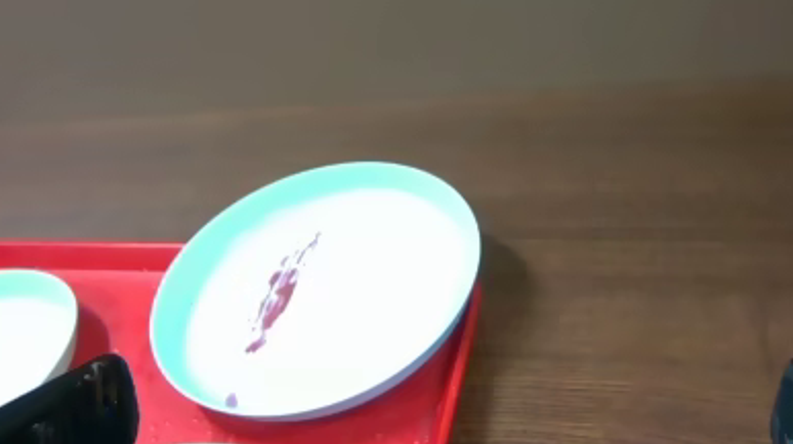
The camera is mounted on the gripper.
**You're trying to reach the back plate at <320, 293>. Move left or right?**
left

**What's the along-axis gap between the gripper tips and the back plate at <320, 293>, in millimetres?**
234

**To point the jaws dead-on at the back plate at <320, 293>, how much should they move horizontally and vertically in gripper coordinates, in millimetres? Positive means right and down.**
(-77, 161)

